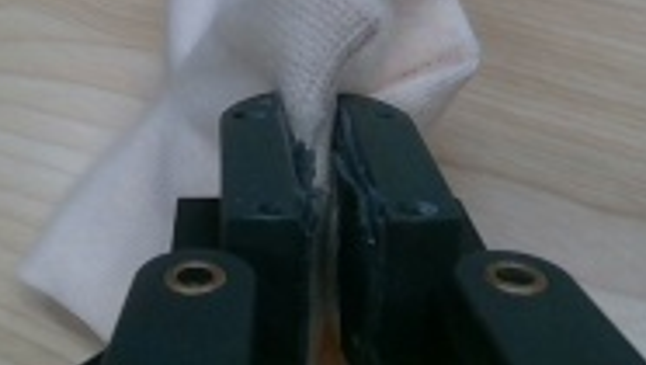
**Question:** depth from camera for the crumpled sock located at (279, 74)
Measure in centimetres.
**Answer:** 10.4

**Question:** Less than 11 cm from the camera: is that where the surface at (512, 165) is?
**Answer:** No

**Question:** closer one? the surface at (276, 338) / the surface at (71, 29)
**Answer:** surface at (276, 338)

